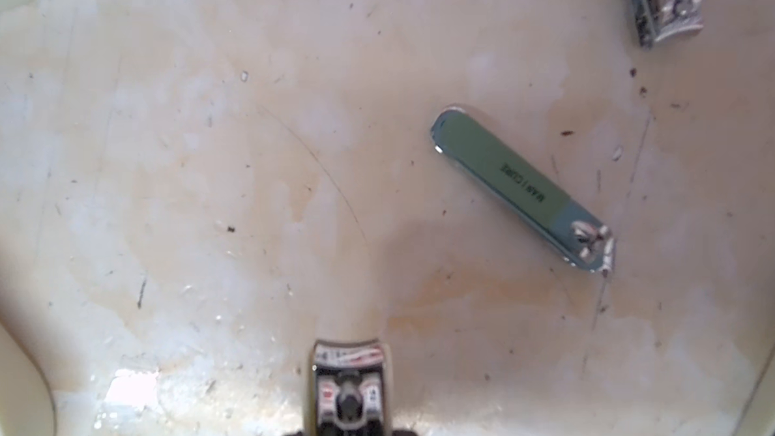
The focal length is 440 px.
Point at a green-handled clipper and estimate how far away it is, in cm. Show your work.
Position in the image: (573, 231)
Edge pixels: (436, 119), (612, 264)
Size in the image = sqrt((612 - 436)**2 + (264 - 119)**2) = 228 px
Actual size ~ 6.1 cm
Depth = focal length * actual size / size in the image = 440 * 6.1 / 228 = 11.8 cm
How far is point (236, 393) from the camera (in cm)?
13.3
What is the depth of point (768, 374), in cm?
12.7
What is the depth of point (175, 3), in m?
0.124
